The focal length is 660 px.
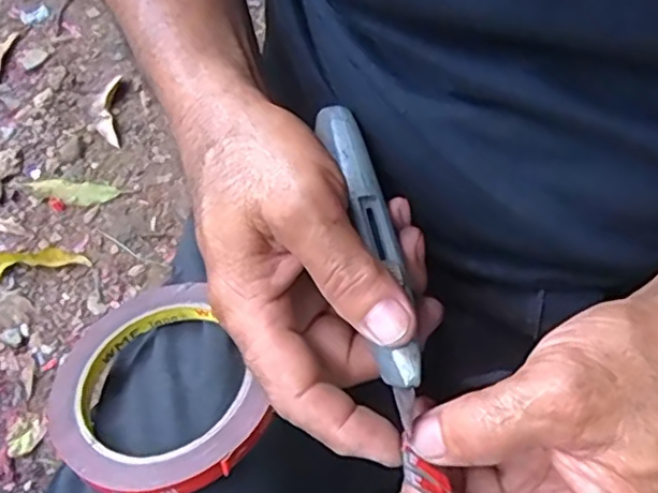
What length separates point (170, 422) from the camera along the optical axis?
27.7cm

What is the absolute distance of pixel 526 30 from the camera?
0.738 ft

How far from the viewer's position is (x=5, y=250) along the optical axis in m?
0.778

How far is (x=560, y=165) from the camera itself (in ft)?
0.867

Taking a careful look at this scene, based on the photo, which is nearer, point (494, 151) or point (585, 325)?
point (585, 325)

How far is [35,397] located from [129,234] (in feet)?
0.698

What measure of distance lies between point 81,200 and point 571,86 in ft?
2.293

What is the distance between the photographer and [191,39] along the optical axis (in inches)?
10.45

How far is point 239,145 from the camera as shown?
0.234 metres

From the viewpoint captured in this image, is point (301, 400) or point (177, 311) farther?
point (177, 311)

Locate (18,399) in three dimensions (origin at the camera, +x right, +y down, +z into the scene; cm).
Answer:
(-33.2, 16.4, 69.6)

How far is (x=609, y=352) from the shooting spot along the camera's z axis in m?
0.213

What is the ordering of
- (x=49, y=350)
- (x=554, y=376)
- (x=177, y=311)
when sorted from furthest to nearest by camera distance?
(x=49, y=350) → (x=177, y=311) → (x=554, y=376)

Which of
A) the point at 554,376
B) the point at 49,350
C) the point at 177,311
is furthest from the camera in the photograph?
the point at 49,350

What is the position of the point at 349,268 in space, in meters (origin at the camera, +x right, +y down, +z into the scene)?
(0.007, 0.007, 0.222)

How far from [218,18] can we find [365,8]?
0.075 meters

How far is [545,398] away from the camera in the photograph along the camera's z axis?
0.682 ft

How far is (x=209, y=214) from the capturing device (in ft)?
0.768

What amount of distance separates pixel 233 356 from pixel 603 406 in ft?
0.533

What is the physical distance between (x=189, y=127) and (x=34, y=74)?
78.6cm

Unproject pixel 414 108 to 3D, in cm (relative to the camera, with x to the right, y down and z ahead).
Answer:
(3.5, -5.6, 26.8)

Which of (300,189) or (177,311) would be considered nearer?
(300,189)

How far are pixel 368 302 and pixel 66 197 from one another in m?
0.683
